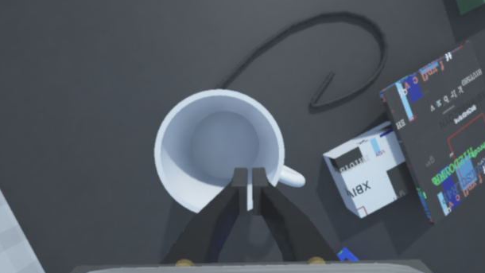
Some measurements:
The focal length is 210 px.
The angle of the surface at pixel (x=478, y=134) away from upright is 77°.
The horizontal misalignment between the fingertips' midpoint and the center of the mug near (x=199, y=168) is 2 centimetres.
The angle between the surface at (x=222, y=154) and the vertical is 90°.
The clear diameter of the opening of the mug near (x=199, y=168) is 9 centimetres.
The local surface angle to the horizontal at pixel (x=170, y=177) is 86°.
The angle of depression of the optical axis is 86°.
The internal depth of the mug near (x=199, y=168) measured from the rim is 8 centimetres.
